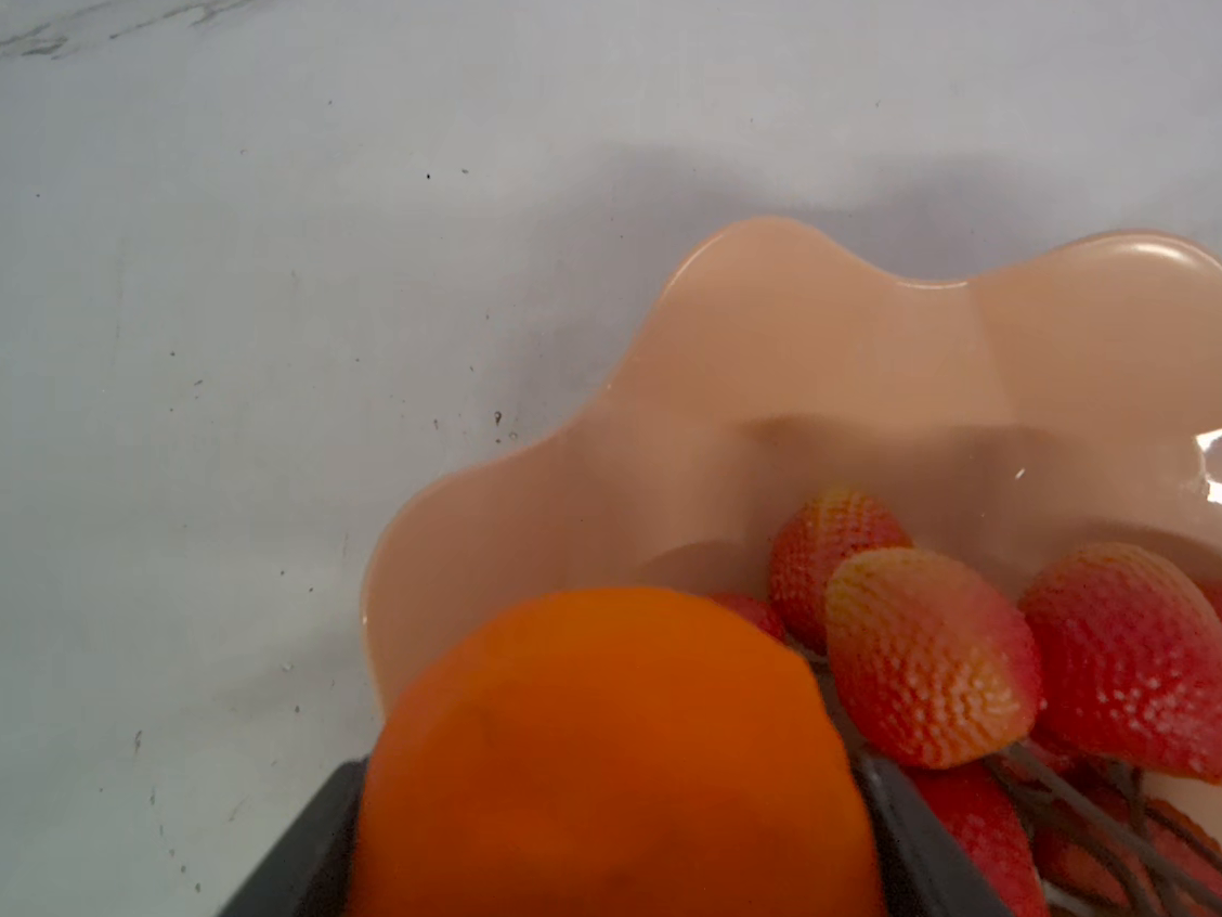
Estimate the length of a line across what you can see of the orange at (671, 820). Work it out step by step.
True size: about 5.5 cm
Edge pixels: (361, 820), (868, 820)
Apparent size = 868 - 361 = 507 px
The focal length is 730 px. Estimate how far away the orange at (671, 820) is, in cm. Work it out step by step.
Depth = focal length * true size / apparent size = 730 * 5.5 / 507 = 7.9 cm
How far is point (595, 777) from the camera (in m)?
0.075
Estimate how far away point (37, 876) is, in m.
0.194
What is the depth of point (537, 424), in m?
0.224
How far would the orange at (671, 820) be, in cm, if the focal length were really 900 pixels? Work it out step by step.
Depth = focal length * true size / apparent size = 900 * 5.5 / 507 = 9.8 cm
